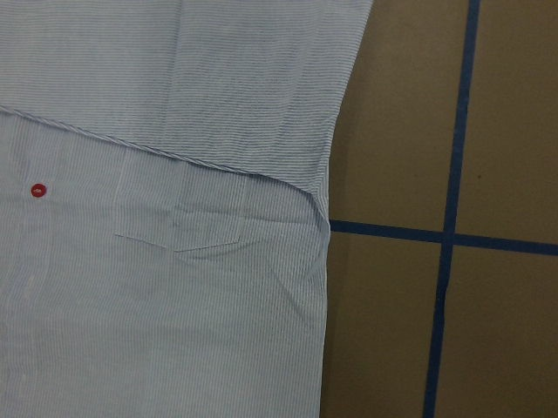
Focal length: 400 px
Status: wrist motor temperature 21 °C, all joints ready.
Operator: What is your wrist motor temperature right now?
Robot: 21 °C
Operator: Please tell me the depth of the chest pocket at [179, 232] as seen from the camera.
Robot: 35.5 centimeters
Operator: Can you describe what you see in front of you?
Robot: A pale, finely striped garment with a pocket and a small red button lies on a flat brown surface. Part of the fabric is folded over the rest, with its edge running across the garment. Dark blue lines cross on the surface to the right.
Operator: What's the 3D distance the surface at [489, 300] to the chest pocket at [179, 232]?
Robot: 27.6 centimeters
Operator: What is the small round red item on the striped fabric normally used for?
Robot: Fastening a garment
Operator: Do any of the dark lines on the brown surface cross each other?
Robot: Yes, two of the dark lines cross on the right side.
